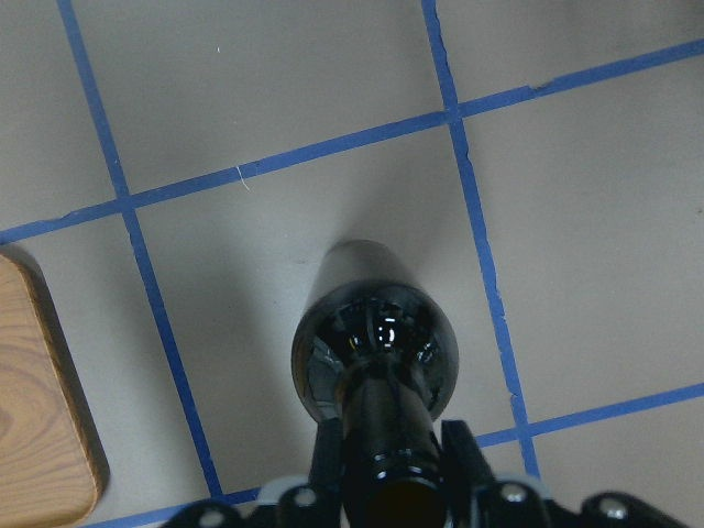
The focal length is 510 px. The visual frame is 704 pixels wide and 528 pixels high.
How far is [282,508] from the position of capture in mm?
109

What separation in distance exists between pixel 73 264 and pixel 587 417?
0.399m

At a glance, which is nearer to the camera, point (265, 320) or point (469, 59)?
point (469, 59)

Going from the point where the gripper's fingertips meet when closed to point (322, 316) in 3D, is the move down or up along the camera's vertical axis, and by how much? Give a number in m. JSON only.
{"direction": "up", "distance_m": 0.036}

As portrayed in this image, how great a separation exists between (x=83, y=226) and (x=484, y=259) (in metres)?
0.293

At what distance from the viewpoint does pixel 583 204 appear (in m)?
0.357

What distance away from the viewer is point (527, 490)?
0.374ft

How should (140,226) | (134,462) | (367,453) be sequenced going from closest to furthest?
(367,453)
(140,226)
(134,462)

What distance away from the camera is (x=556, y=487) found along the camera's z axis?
388 mm

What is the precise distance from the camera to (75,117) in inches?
14.19

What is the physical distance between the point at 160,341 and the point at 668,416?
0.384 meters

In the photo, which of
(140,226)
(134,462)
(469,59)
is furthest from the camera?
(134,462)

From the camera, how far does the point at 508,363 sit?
375 mm

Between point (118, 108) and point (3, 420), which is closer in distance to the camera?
point (118, 108)

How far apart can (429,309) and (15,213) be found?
32.3 centimetres

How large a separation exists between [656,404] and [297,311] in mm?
275

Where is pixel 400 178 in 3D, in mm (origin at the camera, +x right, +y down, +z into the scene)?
(30, -58, 359)

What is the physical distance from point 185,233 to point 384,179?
149 mm

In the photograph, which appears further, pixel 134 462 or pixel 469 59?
pixel 134 462

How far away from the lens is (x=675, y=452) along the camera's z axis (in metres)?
0.381

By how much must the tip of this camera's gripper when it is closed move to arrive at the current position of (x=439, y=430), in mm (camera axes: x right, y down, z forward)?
(49, 66, 217)

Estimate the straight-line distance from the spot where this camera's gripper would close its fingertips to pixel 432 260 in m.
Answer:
0.220

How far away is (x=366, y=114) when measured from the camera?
35.4 centimetres

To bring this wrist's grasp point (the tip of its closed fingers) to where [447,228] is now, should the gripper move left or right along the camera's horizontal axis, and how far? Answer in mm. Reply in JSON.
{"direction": "right", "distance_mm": 52}

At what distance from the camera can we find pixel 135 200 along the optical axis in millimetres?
367

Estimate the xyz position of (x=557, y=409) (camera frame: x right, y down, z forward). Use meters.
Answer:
(0.148, 0.111, 0.379)

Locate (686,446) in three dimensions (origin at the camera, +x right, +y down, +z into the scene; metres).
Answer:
(0.247, 0.140, 0.380)
